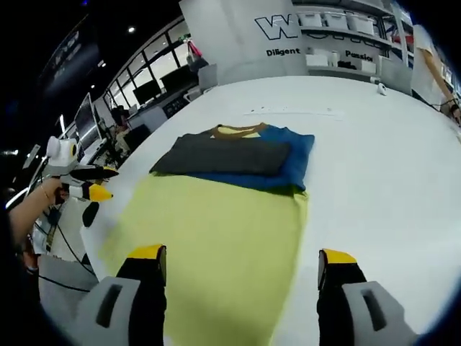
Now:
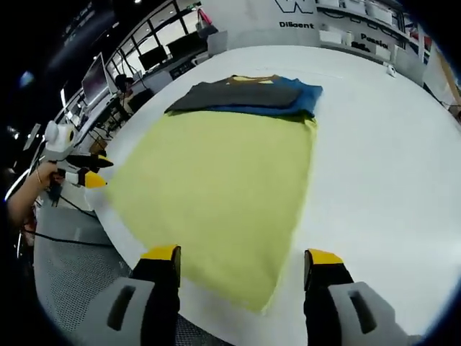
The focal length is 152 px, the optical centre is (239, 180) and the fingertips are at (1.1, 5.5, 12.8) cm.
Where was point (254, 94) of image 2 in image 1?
[239, 157]
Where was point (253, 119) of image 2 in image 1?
[238, 191]
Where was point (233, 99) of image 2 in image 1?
[216, 163]
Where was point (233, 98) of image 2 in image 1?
[216, 162]
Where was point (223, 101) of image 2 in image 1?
[206, 167]
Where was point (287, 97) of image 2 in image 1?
[274, 159]
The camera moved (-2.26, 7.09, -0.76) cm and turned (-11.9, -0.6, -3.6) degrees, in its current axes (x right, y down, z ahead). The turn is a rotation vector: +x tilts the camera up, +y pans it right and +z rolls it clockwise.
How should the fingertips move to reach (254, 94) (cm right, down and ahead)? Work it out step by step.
Same point in image 1: (239, 157)
Lens distortion: too large to triangulate
Estimated depth: about 26.5 cm
Right of the camera: about 2.9 cm
Down from the camera: about -17.0 cm
Offset = (right, down, depth) - fingertips = (2.9, -17.0, 26.5) - (1.1, 5.5, 12.8) = (1.8, -22.5, 13.7) cm
Would closing now pinch that exact spot? no
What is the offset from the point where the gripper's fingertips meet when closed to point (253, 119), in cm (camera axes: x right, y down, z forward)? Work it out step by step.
Same point in image 1: (238, 191)
Lens distortion: too large to triangulate
Estimated depth: about 23.0 cm
Right of the camera: about 2.1 cm
Down from the camera: about -9.9 cm
Offset = (right, down, depth) - fingertips = (2.1, -9.9, 23.0) - (1.1, 5.5, 12.8) = (1.0, -15.4, 10.2) cm
Would closing now pinch that exact spot? no
